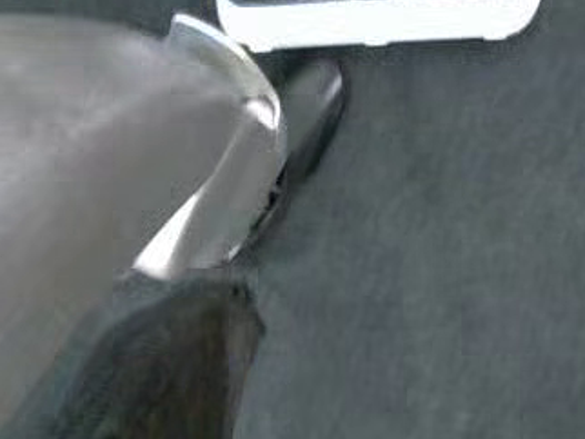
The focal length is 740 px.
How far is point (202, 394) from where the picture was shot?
0.085m

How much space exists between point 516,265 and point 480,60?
167 mm

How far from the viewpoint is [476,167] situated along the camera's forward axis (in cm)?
56.8

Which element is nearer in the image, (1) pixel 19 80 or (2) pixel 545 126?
(1) pixel 19 80

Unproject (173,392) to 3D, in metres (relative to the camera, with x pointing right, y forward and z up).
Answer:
(-0.011, 0.076, -0.017)

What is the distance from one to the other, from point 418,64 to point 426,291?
7.24 inches

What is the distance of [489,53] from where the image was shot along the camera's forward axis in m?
0.543

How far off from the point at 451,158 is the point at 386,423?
235mm

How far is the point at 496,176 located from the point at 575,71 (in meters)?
0.100

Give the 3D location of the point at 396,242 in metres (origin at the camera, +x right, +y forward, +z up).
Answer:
(0.086, 0.596, -0.018)

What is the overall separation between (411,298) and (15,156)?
19.20 inches

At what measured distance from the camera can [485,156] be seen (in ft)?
1.850

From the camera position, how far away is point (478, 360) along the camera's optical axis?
1.978 feet

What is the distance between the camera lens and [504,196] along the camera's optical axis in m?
0.568

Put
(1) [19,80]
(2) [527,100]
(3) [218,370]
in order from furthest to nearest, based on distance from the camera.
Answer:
(2) [527,100], (1) [19,80], (3) [218,370]

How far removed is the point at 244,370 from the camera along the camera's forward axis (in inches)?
4.17

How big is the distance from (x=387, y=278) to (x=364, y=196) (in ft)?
0.232

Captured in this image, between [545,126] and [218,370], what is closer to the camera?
[218,370]

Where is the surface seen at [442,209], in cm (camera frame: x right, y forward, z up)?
(12.1, 58.2, 0.8)

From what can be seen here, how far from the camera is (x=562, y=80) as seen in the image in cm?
53.7

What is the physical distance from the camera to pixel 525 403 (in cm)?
60.1

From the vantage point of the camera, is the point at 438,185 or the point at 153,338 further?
the point at 438,185

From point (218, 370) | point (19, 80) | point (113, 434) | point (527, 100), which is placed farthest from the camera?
point (527, 100)
